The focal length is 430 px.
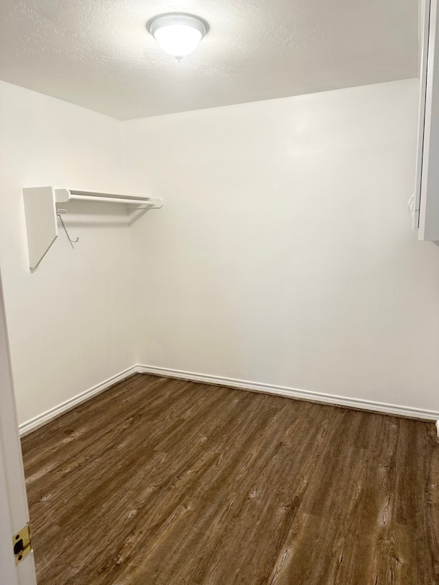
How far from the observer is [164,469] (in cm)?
247

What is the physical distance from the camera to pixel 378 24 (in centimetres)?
202

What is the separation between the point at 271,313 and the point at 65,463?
182cm

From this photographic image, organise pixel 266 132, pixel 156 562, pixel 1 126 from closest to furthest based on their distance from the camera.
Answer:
pixel 156 562 < pixel 1 126 < pixel 266 132

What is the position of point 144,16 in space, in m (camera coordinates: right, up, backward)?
(-0.34, 1.25, -1.93)

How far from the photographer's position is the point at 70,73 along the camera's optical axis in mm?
2564

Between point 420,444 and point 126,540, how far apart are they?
184cm

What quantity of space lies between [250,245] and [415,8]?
1889mm

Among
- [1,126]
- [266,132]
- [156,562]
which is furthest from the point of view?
[266,132]

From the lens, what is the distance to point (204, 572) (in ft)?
5.70

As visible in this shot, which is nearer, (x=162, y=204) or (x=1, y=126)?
(x=1, y=126)

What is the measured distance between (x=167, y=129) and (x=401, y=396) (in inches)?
110

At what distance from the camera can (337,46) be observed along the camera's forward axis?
2.27 metres

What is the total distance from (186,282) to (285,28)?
7.04ft

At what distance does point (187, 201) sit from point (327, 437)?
2145 mm

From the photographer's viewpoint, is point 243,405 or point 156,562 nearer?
point 156,562

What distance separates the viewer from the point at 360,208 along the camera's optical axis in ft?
9.91

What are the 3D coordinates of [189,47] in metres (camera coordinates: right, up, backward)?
(-0.15, 1.20, -2.09)

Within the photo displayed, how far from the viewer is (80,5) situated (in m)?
1.79

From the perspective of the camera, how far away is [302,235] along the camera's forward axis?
10.6ft

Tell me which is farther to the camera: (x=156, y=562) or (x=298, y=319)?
(x=298, y=319)

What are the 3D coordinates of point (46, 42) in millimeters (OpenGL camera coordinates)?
(-866, 1252, -2127)

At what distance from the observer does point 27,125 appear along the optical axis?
2.84 m
